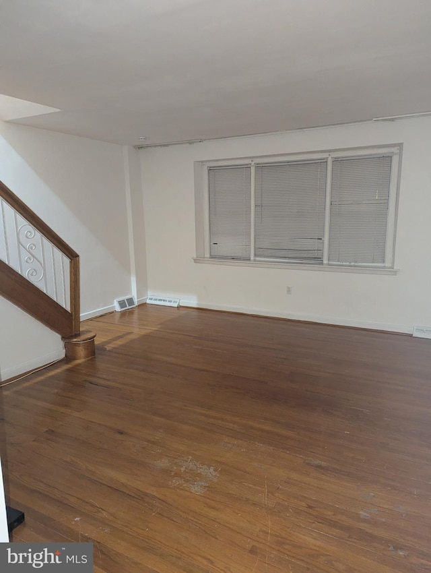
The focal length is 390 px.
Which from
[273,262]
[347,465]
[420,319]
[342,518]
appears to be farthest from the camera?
[273,262]

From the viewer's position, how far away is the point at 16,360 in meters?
3.75

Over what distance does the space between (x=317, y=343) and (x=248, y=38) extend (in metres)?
3.26

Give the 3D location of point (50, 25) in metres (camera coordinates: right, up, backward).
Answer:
(-0.90, 1.42, -2.14)

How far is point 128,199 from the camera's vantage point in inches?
245

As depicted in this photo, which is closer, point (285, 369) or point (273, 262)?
point (285, 369)

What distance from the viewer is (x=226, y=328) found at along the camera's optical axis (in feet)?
17.1

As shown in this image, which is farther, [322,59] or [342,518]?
[322,59]

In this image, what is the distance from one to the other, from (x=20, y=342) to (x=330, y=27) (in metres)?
3.56

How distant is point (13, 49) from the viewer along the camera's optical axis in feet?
8.05

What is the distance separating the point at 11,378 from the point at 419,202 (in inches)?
188

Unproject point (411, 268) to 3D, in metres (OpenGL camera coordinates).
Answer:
(2.36, 0.22, -4.73)

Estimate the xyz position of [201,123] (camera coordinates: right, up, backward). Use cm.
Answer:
(-16, 188, -450)

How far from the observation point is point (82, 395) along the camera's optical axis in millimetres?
3389

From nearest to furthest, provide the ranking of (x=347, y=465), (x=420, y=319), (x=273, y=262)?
(x=347, y=465) → (x=420, y=319) → (x=273, y=262)

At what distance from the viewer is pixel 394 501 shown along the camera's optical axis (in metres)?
2.11

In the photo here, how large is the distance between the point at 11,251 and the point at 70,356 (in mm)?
1388

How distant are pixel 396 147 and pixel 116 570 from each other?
16.3 ft

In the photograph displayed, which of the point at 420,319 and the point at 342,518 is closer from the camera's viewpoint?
the point at 342,518

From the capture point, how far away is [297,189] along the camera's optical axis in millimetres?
5418

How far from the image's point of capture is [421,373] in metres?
3.73

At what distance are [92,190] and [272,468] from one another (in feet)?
14.9

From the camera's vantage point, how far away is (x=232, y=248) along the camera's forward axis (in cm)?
611
